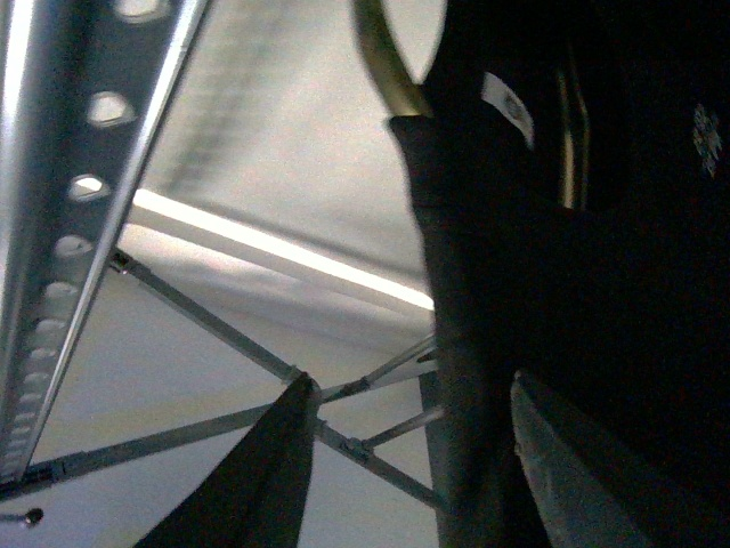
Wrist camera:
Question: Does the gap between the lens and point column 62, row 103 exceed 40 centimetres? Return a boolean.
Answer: False

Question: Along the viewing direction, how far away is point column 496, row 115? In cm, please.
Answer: 15.8 centimetres or so.

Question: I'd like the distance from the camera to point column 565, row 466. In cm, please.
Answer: Point column 565, row 466 sits about 8.1 centimetres away.

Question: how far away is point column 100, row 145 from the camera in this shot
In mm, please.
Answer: The camera is 207 millimetres from point column 100, row 145.

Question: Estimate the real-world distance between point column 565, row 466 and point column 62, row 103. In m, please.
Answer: Somewhere around 0.215 metres.

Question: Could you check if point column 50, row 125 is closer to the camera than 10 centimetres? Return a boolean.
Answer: False

